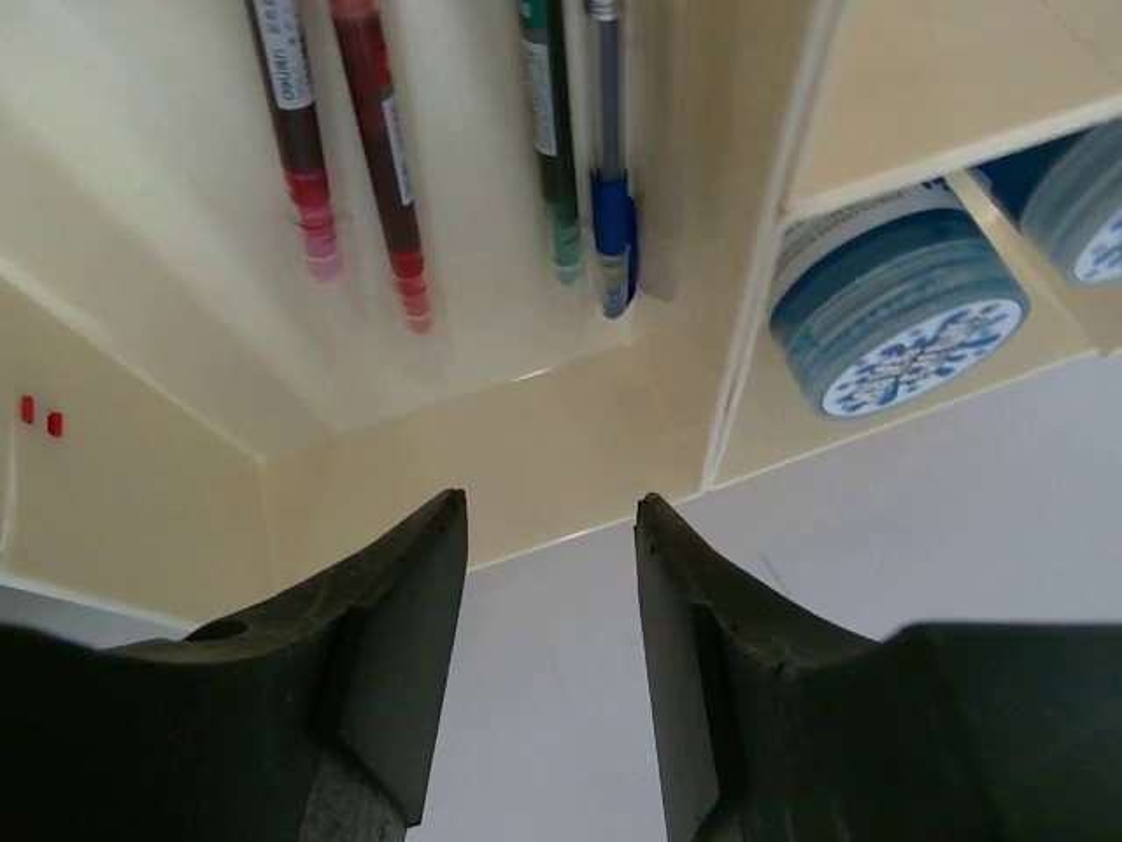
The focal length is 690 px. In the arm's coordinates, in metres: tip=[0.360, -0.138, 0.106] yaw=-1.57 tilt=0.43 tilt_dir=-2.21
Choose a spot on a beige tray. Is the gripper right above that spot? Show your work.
Beige tray: pixel (509, 458)
Going straight down, the gripper lands at: (443, 210)
Gap right in the image ≈ -0.001 m
Gap up in the image ≈ -0.100 m
Image right, in the arm's axes = (cos(yaw), sin(yaw)) = (cos(-1.57), sin(-1.57)) = (0.001, -1.000)
Image up, in the arm's axes = (-sin(yaw), cos(yaw)) = (1.000, 0.001)
Move = gap right × image right + gap up × image up = -0.001 × (0.001, -1.000) + (-0.100) × (1.000, 0.001) = (-0.100, 0.001) m
Target = tip + move = (0.360, -0.138) + (-0.100, 0.001) = (0.260, -0.137) m
Length of the move = √((-0.100)² + 0.001²) = 0.100 m
Lined up (within 0.02 m)? 0.100 ≥ 0.02, so no
